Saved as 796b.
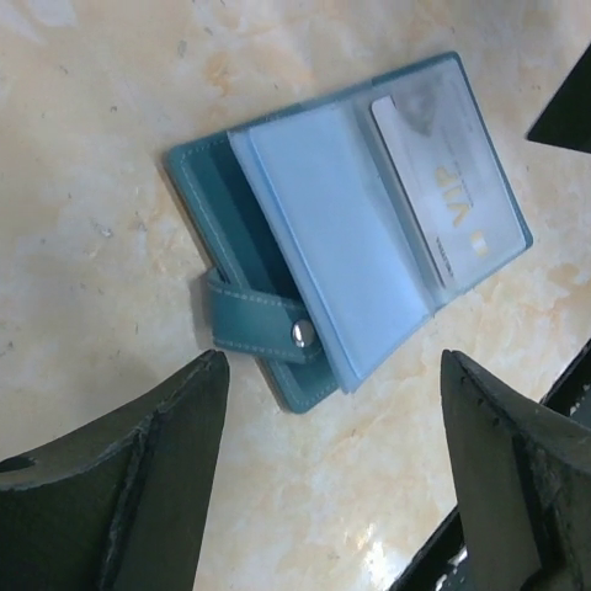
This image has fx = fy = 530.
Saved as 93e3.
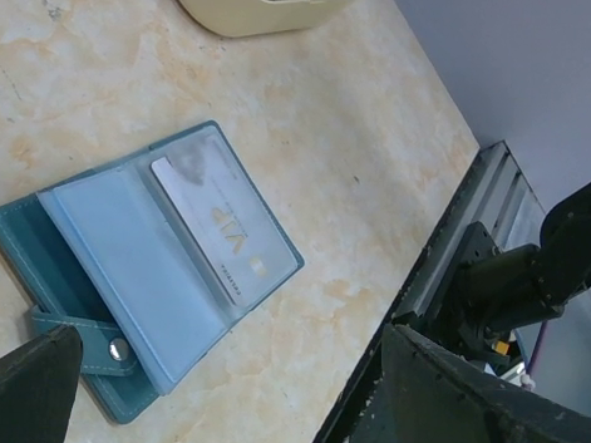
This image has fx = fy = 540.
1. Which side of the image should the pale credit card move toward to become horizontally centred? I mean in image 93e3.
right
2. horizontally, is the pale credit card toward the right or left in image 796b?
right
